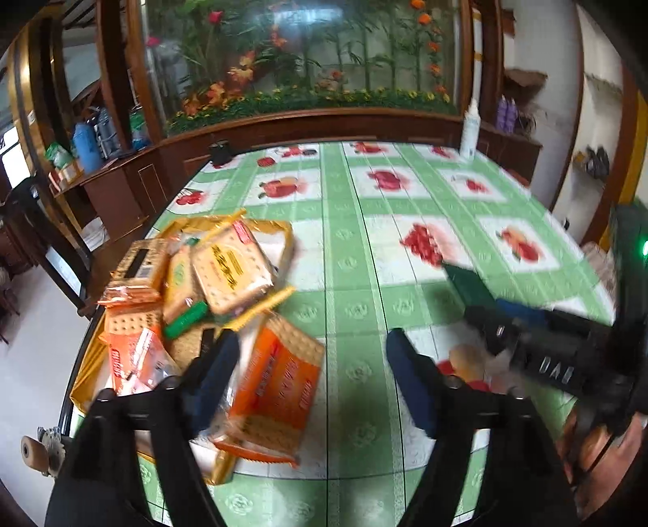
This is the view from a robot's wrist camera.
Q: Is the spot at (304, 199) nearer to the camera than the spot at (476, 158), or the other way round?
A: The spot at (304, 199)
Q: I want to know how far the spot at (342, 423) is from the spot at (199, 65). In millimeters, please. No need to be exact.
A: 1511 mm
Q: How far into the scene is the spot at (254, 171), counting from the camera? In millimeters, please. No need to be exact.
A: 524 mm
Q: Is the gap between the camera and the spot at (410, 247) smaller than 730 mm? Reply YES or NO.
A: YES
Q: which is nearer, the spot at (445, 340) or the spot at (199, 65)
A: The spot at (445, 340)
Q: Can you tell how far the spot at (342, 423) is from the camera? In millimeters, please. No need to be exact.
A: 173 mm
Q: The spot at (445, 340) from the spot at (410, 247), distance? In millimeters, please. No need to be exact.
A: 136 mm
